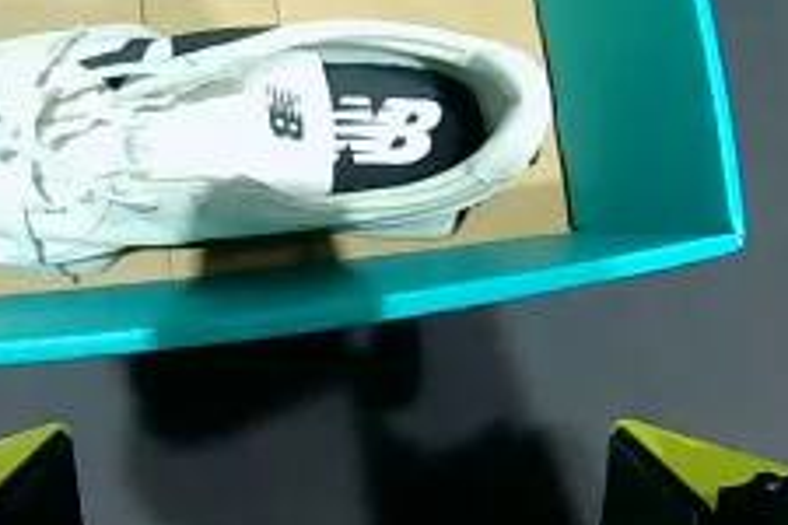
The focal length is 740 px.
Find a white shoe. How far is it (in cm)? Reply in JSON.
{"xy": [204, 141], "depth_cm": 26.2}
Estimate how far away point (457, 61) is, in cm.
28.7
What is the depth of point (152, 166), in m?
0.26
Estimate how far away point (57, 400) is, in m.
0.34
